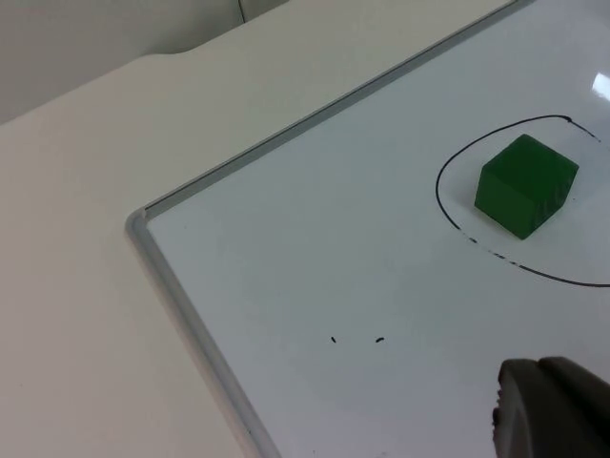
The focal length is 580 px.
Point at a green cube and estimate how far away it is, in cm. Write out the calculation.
Location: (526, 181)
Opposite edges: (496, 221), (550, 148)
Size in the image = sqrt((550 - 496)**2 + (221 - 148)**2) = 91 px
True size ~ 6.8 cm
Distance = focal length * true size / size in the image = 580 * 6.8 / 91 = 43.3 cm
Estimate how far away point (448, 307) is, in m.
0.438
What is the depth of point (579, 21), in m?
0.594
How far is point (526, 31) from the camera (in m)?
0.596
